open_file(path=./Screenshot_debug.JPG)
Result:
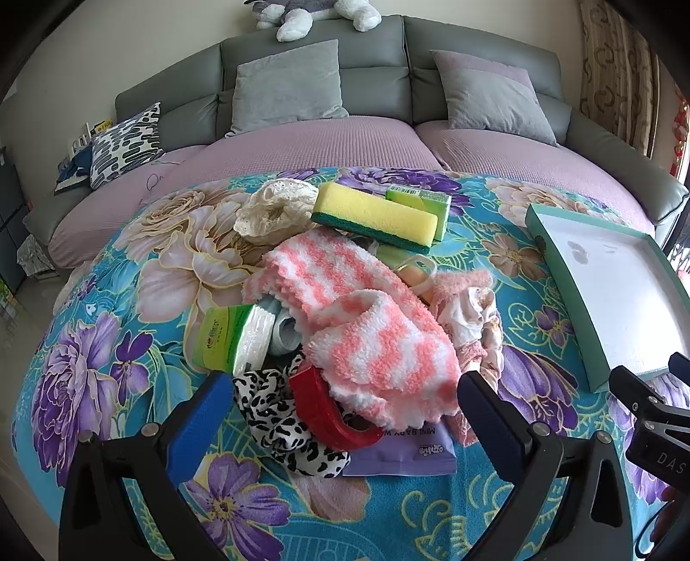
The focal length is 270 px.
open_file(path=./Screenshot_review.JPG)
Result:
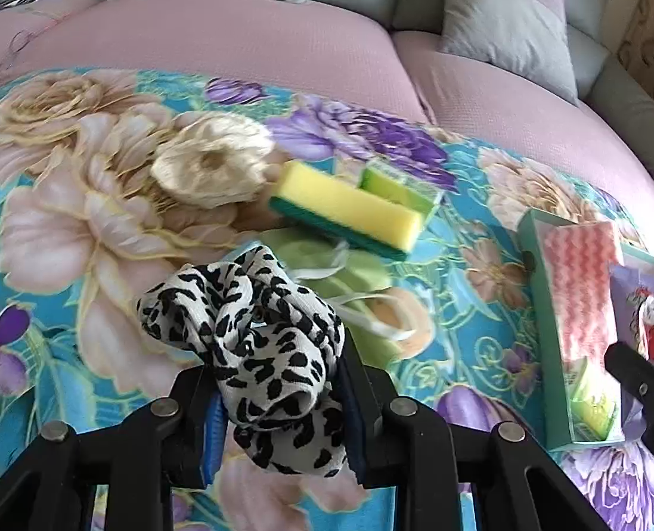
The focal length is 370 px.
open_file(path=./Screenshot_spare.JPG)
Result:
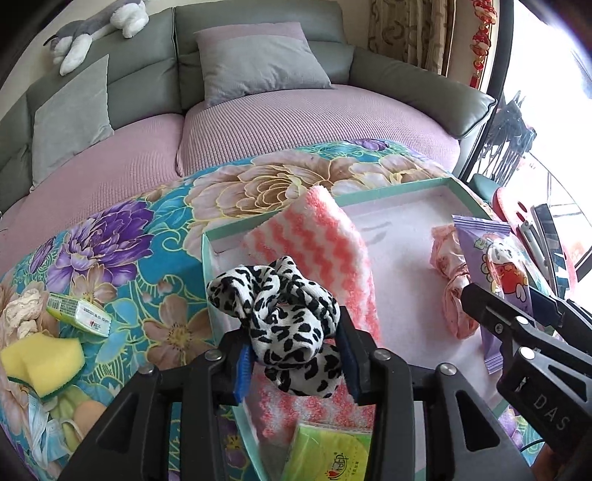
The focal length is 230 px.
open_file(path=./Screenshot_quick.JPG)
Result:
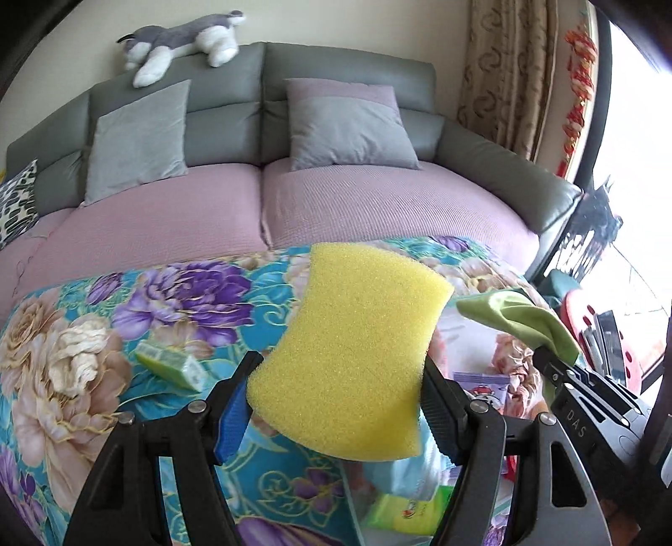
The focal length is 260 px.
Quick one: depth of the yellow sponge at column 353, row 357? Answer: 0.100 m.
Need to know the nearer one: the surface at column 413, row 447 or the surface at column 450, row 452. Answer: The surface at column 450, row 452.
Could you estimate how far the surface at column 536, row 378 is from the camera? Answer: 0.200 m.
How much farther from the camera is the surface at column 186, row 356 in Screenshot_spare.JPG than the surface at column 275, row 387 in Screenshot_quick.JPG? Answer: 0.054 m.
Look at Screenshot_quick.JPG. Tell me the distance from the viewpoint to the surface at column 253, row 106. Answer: 0.724 m.
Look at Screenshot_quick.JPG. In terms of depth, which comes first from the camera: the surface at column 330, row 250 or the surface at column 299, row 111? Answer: The surface at column 330, row 250.
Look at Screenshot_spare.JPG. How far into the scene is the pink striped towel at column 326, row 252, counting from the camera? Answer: 0.151 m.
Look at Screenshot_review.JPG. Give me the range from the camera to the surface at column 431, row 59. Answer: 0.661 m.
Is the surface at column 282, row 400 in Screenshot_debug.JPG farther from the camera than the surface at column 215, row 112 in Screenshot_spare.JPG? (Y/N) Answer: N.
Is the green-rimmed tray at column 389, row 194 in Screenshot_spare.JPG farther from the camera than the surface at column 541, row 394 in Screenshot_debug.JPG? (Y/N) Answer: Y.
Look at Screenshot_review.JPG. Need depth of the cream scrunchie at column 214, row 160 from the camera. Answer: 0.271 m.
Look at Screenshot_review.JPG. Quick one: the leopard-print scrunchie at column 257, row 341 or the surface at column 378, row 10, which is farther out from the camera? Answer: The surface at column 378, row 10.
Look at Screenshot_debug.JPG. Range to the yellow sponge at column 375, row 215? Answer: 0.187 m.
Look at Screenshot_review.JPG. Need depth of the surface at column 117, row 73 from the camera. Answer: 0.360 m.
